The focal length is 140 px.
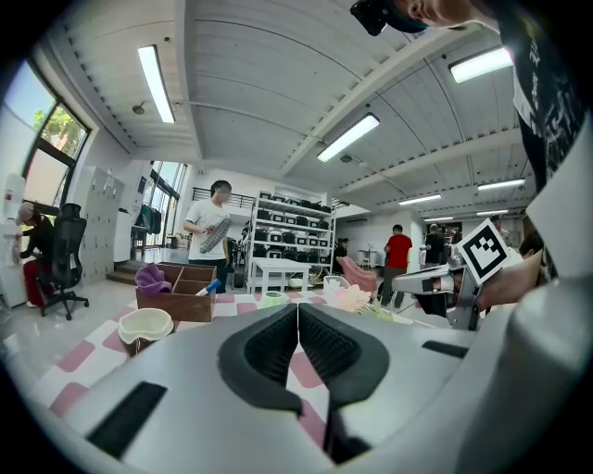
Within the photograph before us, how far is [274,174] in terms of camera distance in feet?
10.907

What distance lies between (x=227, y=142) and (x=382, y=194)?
4.644 m

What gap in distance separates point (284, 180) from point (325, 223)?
60.15 inches

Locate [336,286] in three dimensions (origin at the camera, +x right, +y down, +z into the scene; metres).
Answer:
(0.150, 0.187, 0.495)

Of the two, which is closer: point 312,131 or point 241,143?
point 312,131

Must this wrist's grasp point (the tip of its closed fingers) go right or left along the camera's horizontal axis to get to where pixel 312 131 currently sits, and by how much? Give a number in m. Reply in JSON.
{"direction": "right", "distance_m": 0.254}

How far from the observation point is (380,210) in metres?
5.066

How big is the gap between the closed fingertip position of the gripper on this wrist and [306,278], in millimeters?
1618

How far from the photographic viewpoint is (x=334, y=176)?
3.472 meters

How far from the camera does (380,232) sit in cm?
547.9

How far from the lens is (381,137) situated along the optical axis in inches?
73.10

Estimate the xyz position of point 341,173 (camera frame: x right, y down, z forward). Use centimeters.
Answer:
(113.8, -160.5, 329.5)

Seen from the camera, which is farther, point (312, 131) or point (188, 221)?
point (312, 131)

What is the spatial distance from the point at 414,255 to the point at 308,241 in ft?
15.771

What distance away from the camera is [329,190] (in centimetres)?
403.9

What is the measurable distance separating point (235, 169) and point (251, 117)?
4.876ft

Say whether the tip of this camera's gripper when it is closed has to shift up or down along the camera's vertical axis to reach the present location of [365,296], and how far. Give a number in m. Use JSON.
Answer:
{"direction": "down", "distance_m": 0.090}

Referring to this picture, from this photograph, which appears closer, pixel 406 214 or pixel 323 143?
pixel 323 143

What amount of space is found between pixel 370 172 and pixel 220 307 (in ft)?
12.473

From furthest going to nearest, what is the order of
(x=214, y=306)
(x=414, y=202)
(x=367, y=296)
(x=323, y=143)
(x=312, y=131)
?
1. (x=414, y=202)
2. (x=323, y=143)
3. (x=312, y=131)
4. (x=214, y=306)
5. (x=367, y=296)

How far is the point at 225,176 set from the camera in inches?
212.82

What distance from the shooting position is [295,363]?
0.198m

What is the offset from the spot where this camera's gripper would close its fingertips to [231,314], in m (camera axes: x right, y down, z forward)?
(-0.192, 0.167, 0.235)

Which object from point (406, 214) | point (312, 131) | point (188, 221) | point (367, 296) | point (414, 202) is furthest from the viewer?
point (406, 214)

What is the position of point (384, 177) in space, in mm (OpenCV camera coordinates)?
(2027, -1365, 2765)

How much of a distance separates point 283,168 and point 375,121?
93.38 inches

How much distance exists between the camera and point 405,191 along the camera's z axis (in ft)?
11.711
